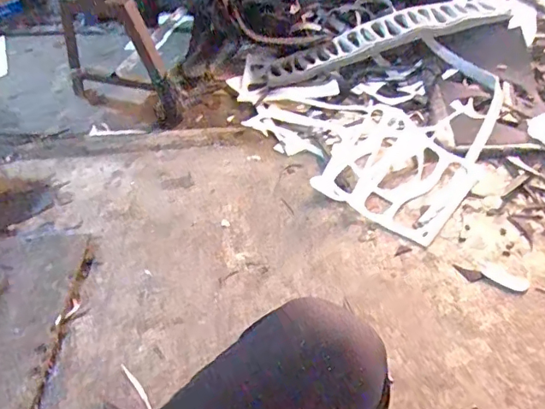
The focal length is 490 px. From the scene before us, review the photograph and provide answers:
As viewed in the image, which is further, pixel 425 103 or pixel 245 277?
pixel 425 103

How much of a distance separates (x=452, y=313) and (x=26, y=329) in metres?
0.709

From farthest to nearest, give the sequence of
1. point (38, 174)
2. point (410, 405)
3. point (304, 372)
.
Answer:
point (38, 174)
point (410, 405)
point (304, 372)

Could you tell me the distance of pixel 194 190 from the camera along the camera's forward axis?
42.00 inches

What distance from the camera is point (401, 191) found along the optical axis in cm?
99.3

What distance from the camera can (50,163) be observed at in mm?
1111

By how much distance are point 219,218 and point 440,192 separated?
1.479ft

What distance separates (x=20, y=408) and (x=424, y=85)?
109.7cm

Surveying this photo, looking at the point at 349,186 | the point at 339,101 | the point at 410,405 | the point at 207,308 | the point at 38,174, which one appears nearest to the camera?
the point at 410,405

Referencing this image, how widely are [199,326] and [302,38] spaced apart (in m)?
0.914

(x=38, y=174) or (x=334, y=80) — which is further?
(x=334, y=80)

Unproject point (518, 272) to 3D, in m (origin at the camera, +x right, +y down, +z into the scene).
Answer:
(0.426, 0.118, 0.846)

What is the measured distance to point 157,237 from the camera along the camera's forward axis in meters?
0.967

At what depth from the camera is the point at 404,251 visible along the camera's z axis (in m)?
0.883

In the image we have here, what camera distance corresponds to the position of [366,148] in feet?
3.508

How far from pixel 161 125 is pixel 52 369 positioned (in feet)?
2.298

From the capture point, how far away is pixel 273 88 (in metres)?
1.305

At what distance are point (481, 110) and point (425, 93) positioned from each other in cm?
14.0

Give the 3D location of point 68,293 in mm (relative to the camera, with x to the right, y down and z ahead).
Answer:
(-351, 153, 842)

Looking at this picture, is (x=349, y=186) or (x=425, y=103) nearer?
(x=349, y=186)

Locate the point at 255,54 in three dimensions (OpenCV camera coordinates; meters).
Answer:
(-0.049, -0.427, 1.387)

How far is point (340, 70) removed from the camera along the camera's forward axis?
4.272ft

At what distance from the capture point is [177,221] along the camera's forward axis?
3.278 feet
